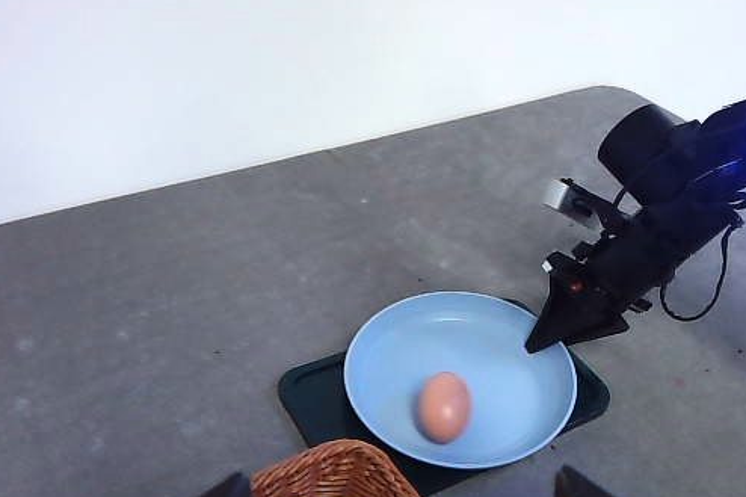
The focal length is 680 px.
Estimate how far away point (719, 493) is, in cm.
56.9
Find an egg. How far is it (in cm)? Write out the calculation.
Location: (443, 399)
Edges: (417, 407), (470, 407)
Size in the image = 470 - 417 = 53 px
Physical size: about 4.5 cm
Distance from the camera = focal length * physical size / size in the image = 680 * 4.5 / 53 = 57.7 cm
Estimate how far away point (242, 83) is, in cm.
80.4
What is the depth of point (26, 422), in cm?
55.8
